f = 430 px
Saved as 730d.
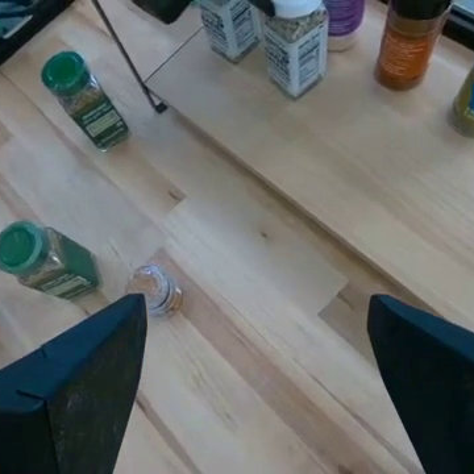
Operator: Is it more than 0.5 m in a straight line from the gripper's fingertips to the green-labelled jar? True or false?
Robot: False.
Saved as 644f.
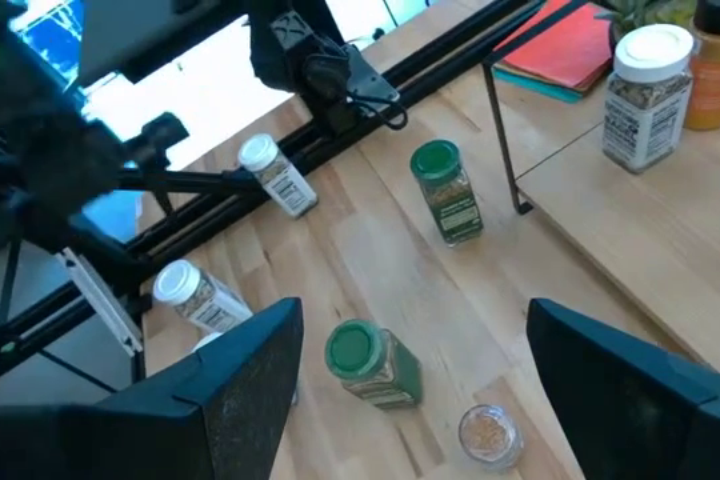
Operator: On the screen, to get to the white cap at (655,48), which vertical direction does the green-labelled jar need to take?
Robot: up
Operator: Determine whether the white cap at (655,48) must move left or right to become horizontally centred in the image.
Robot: left
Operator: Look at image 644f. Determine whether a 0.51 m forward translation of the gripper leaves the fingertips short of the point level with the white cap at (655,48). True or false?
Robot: False.
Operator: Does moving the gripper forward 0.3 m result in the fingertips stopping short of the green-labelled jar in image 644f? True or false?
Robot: False.
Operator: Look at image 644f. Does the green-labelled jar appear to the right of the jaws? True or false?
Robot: False.
